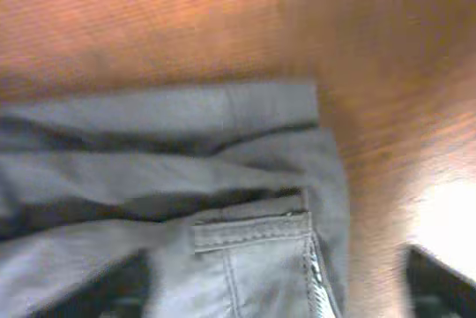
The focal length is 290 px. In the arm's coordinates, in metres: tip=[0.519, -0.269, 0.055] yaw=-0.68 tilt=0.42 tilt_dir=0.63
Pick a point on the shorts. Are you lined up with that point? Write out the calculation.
Shorts: at (235, 220)
Going straight down, the gripper lands at: (268, 223)
Offset right in the picture ≈ -0.015 m
Offset up in the picture ≈ 0.002 m
Picture right, in the arm's axes = (cos(yaw), sin(yaw)) = (cos(-0.68), sin(-0.68)) = (0.778, -0.629)
Picture up, in the arm's axes = (-sin(yaw), cos(yaw)) = (0.629, 0.778)
Move = offset right × picture right + offset up × picture up = -0.015 × (0.778, -0.629) + 0.002 × (0.629, 0.778) = (-0.010, 0.011) m
Target = tip + move = (0.519, -0.269) + (-0.010, 0.011) = (0.509, -0.258) m
Length of the move = √((-0.010)² + 0.011²) = 0.015 m
Lined up (within 0.02 m)? 0.015 < 0.02, so yes
